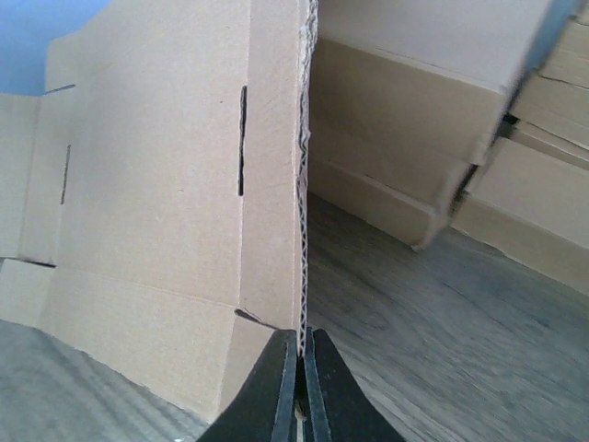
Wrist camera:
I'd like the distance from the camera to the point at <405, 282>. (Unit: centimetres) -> Approx. 34.1 centimetres
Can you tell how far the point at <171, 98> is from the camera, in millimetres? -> Approx. 229 millimetres
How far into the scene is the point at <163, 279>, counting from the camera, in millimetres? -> Approx. 219 millimetres
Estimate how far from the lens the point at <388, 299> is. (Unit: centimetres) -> Approx. 33.3 centimetres
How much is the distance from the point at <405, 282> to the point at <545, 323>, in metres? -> Approx. 0.122 metres
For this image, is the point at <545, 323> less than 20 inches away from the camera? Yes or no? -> Yes
